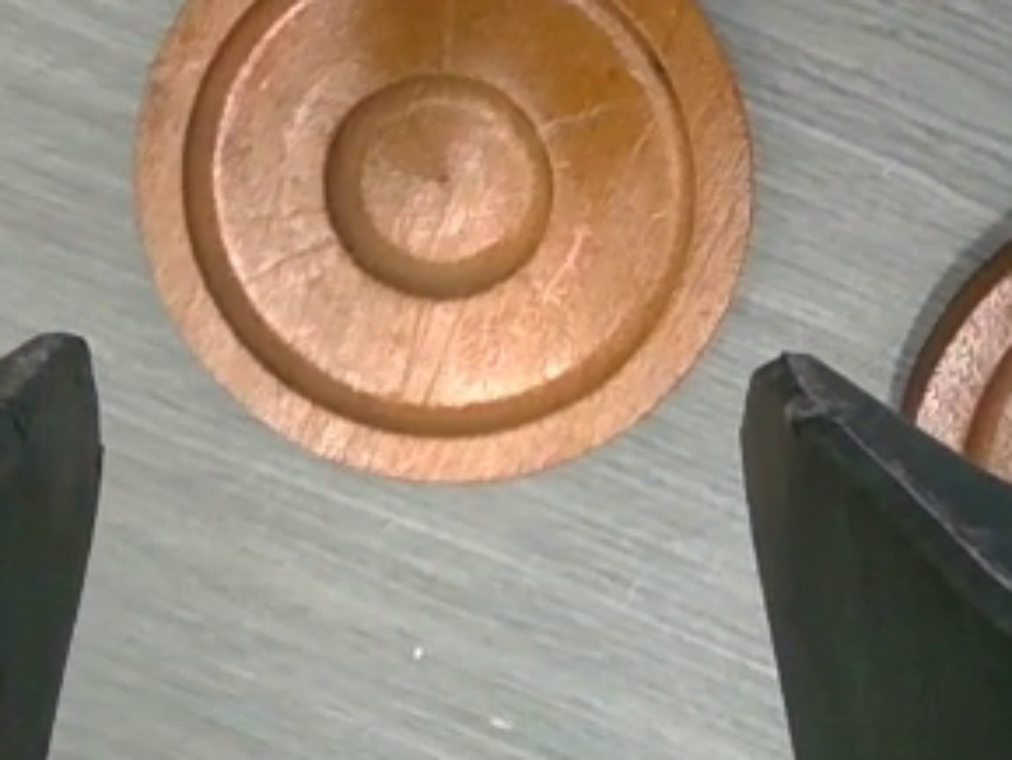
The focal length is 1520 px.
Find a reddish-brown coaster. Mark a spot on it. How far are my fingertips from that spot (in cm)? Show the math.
Where the fingertips would meet: at (416, 378), depth ≈ 14.9 cm
Reddish-brown coaster: at (439, 148), depth ≈ 27.0 cm
Ahead = object depth - fingertip depth = 27.0 - 14.9 = 12.1 cm
Right of the fingertips ≈ 0.2 cm
Down from the fingertips ≈ -2.6 cm
Distance = √(ahead² + right² + down²) = √(12.1² + 0.2² + (-2.6)²) = 12.4 cm
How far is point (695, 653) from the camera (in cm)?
29.1
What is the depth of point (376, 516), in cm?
29.2
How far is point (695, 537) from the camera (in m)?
0.286
